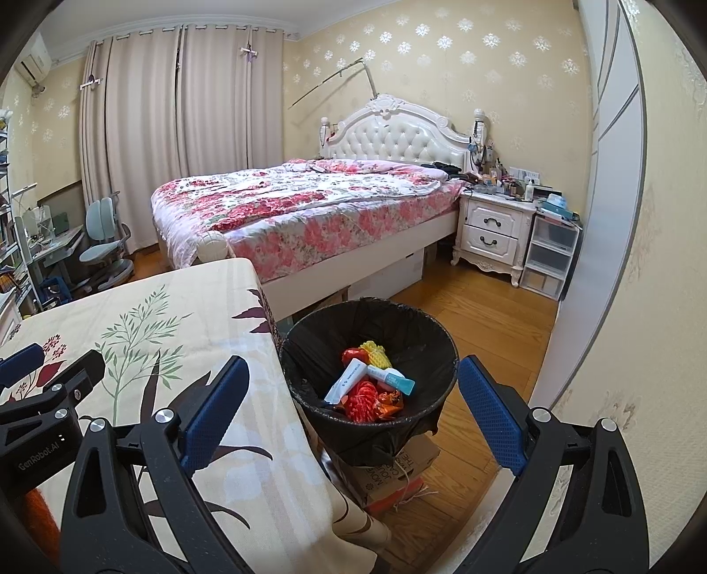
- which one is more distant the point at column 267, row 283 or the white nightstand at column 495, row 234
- The white nightstand at column 495, row 234.
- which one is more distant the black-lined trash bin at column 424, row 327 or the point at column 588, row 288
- The point at column 588, row 288.
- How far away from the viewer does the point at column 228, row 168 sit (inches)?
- ~107.3 inches.
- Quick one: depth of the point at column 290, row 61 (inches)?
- ~103.2 inches.
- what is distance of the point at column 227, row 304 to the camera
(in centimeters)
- ~38.4 centimeters.
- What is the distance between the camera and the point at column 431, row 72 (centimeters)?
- ~180.1 centimeters.
